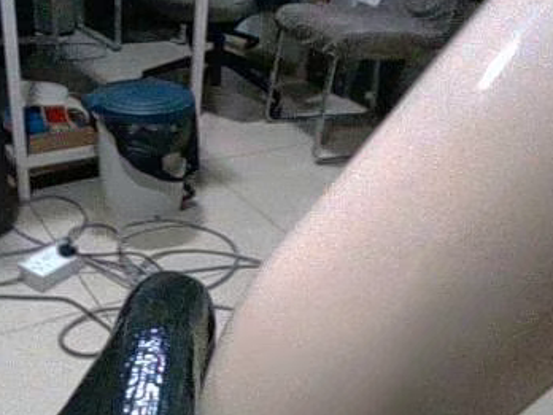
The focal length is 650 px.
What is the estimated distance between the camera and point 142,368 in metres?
0.064

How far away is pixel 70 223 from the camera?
4.606ft

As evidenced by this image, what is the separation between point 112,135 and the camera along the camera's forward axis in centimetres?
131.0

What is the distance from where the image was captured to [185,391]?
63 mm

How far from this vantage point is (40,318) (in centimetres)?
111.9

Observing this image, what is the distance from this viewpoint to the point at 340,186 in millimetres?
65

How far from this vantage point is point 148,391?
2.40 inches

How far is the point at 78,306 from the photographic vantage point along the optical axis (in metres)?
1.165

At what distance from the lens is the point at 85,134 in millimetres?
1507
